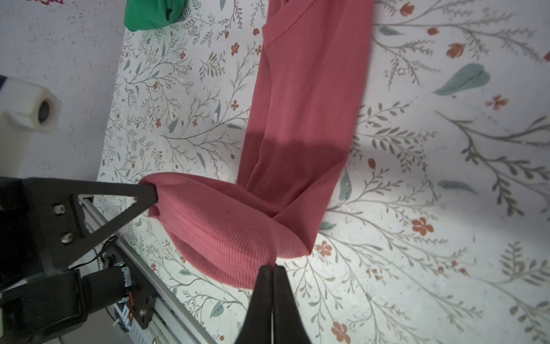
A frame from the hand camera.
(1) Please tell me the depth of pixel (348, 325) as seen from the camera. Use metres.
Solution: 0.185 m
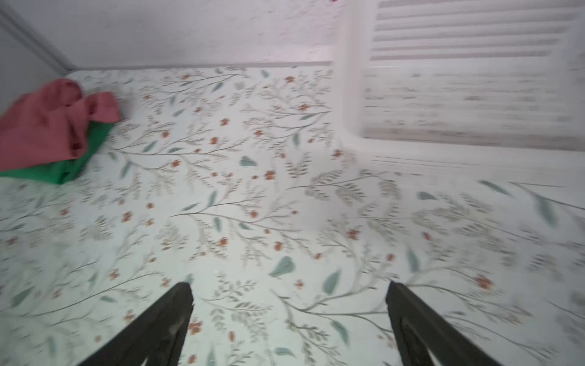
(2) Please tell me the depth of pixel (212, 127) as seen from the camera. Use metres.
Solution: 0.376 m
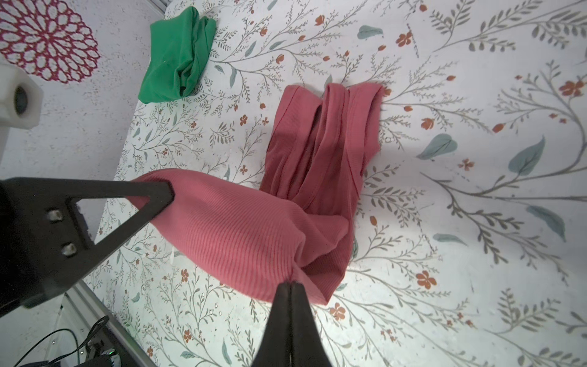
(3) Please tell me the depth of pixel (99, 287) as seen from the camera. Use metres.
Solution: 0.442 m
